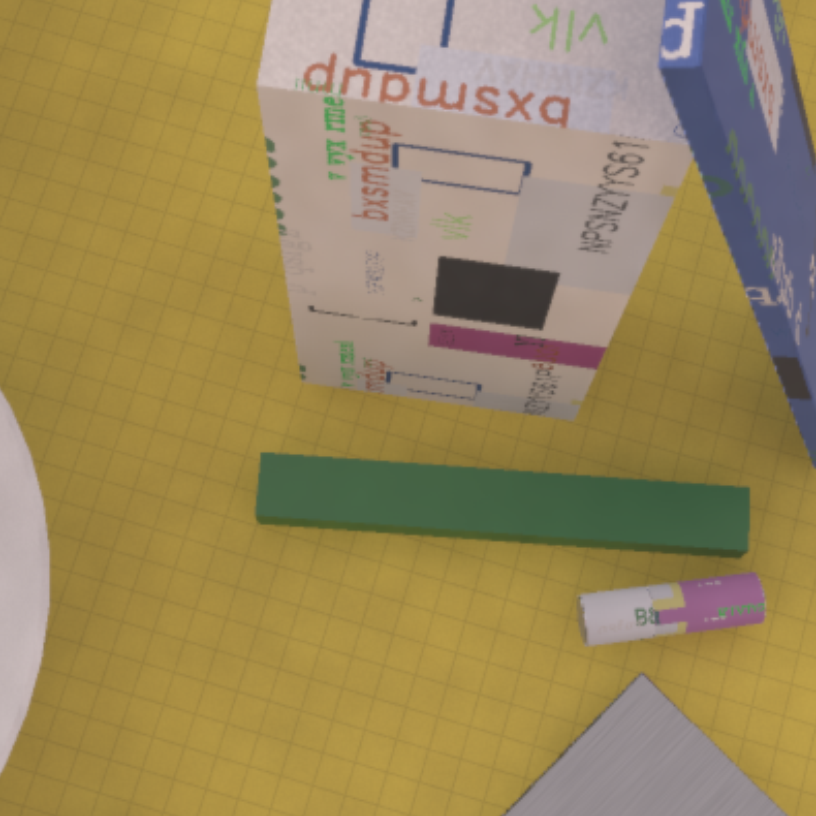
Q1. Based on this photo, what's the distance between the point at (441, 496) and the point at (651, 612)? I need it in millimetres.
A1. Roughly 66 mm

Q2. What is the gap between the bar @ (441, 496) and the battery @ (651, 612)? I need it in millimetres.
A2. Roughly 5 mm

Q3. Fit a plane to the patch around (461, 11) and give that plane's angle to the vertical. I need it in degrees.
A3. Roughly 90°

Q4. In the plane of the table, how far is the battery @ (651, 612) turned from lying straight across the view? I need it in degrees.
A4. Roughly 8°

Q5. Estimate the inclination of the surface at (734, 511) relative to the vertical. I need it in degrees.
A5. Roughly 90°

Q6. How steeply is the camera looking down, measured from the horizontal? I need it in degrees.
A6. Roughly 75°

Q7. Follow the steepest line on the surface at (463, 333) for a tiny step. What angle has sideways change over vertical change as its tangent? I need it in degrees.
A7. Roughly 0°

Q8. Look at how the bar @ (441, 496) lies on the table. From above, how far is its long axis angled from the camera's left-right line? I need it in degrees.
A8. Roughly 4°

